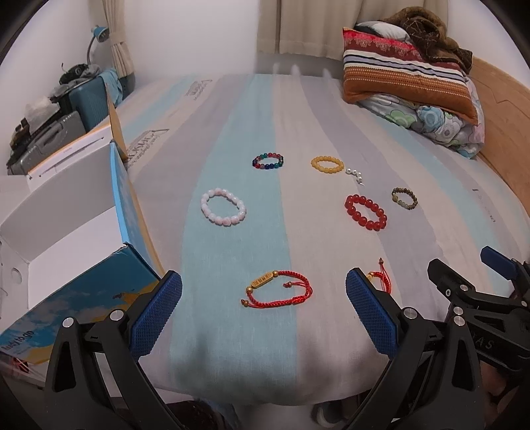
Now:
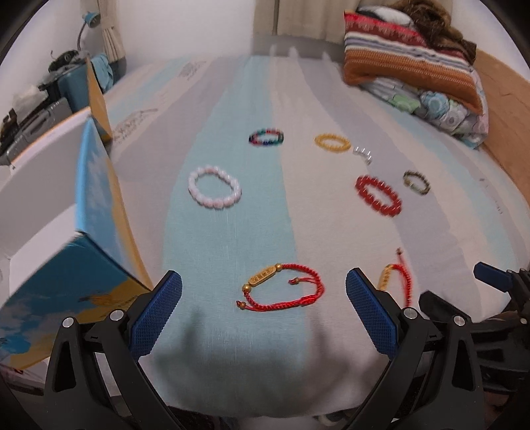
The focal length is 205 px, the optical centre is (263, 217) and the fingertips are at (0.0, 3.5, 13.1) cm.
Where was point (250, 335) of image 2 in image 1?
[252, 329]
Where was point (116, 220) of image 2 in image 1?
[143, 235]
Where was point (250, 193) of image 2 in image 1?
[253, 212]
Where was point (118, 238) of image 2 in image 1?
[147, 250]
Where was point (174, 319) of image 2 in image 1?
[189, 317]
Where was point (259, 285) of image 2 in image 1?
[259, 288]
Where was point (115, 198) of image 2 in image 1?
[139, 216]
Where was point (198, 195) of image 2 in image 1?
[210, 214]
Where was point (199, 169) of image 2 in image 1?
[209, 191]
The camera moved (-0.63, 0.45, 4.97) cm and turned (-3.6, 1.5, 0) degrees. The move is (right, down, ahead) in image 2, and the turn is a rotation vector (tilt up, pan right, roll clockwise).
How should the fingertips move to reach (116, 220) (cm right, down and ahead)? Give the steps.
Match in image 1: (143, 235)
Lens distortion: too large to triangulate
Depth by eye: about 16.6 cm
Right of the camera: about -14.7 cm
Down from the camera: about 0.3 cm
From the fingertips = (right, down, depth) - fingertips = (-14.7, 0.3, 16.6) - (0.0, 3.5, 13.1) = (-14.7, -3.2, 3.5) cm
Between the fingers? no
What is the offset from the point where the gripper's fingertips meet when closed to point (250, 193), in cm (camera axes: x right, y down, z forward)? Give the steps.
Match in image 1: (253, 212)
Lens distortion: small
Corrected for the turn = (253, 212) rotated by (3.6, -1.5, 0) degrees = (248, 199)
Disparity in y = 199 - 193 = 6 px, too small to triangulate
Depth by eye: about 25.9 cm
Right of the camera = (x - centre x) * depth / focal length = (250 - 263) * 25.9 / 205 = -1.6 cm
Down from the camera = (y - centre y) * depth / focal length = (193 - 217) * 25.9 / 205 = -3.0 cm
From the fingertips = (right, down, depth) - fingertips = (-1.6, -3.0, 25.9) - (0.0, 3.5, 13.1) = (-1.6, -6.5, 12.8) cm
Between the fingers? no
